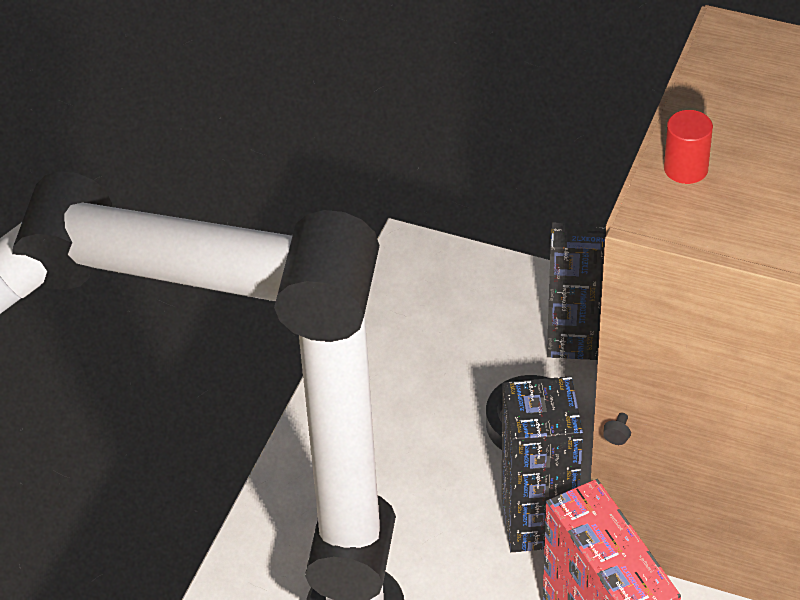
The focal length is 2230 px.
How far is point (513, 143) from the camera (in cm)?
387.1
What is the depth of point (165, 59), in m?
4.041
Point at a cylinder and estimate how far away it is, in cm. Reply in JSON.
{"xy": [688, 146], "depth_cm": 202.4}
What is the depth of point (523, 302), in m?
2.625
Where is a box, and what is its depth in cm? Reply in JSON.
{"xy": [575, 290], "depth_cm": 247.7}
